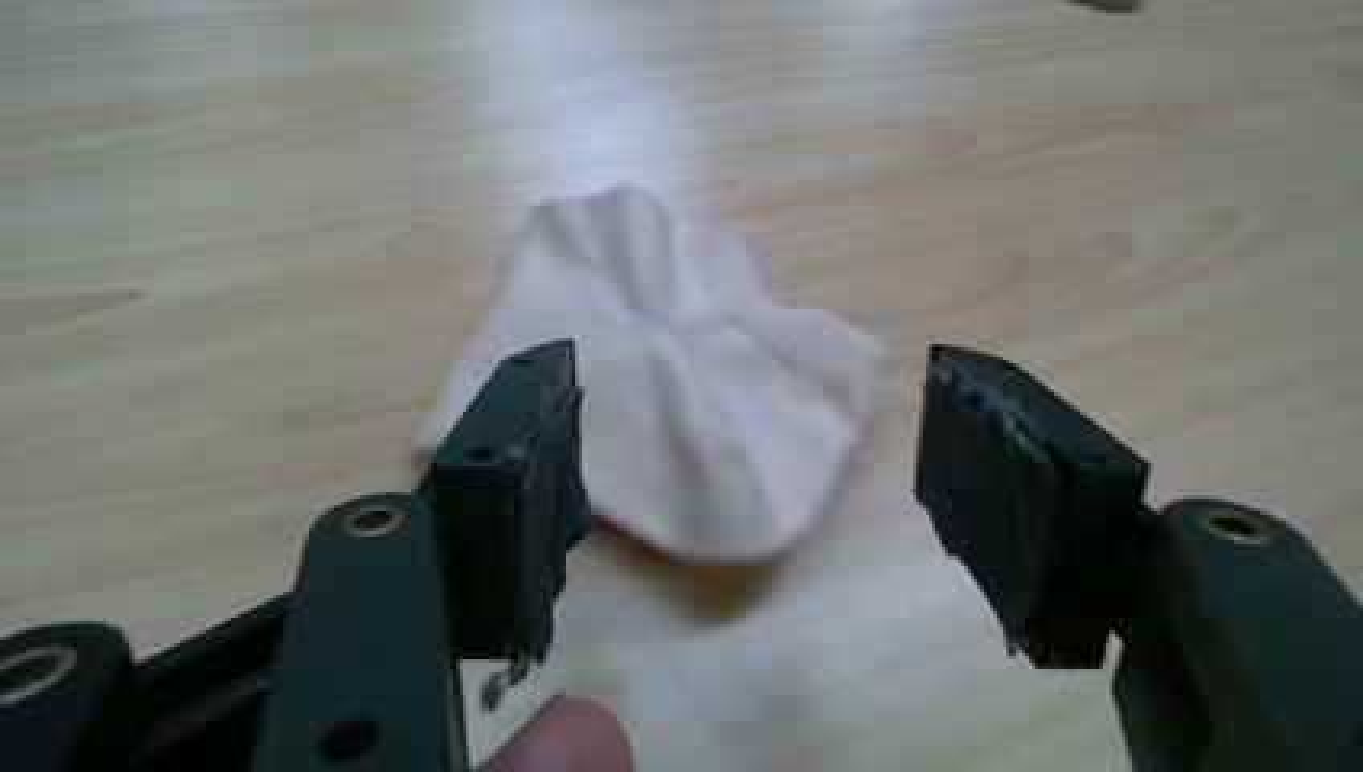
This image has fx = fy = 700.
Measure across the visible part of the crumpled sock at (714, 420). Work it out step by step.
Physical size ≈ 9.1 cm
Edges: (497, 306), (836, 484)
Apparent size = √((836 − 497)² + (484 − 306)²) = 383 px
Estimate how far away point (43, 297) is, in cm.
18.0
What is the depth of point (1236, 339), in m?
0.203
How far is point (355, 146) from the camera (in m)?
0.228
